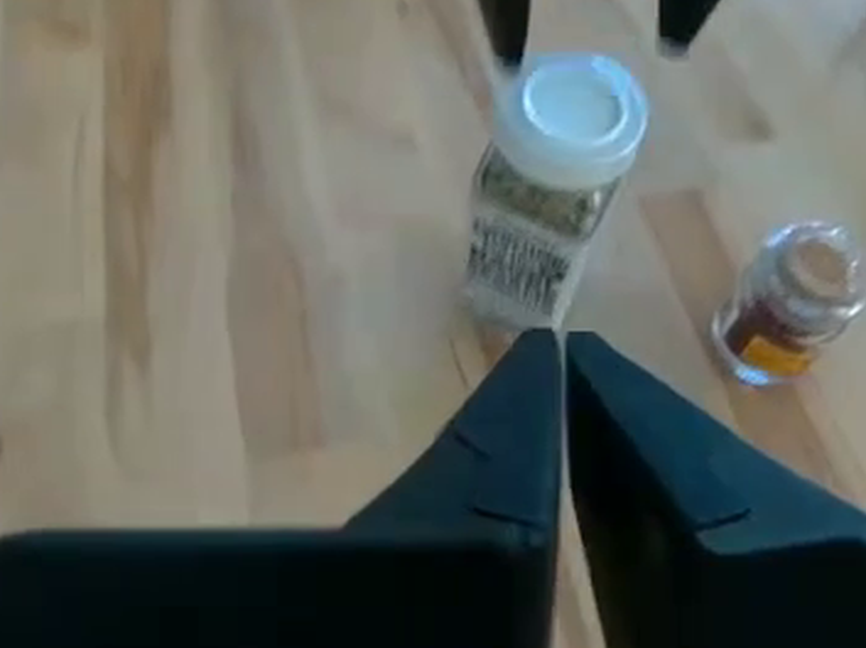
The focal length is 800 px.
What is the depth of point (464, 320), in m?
0.312
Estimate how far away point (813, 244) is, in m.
0.275
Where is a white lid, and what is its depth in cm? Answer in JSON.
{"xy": [575, 101], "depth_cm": 23.5}
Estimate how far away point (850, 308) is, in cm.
27.0
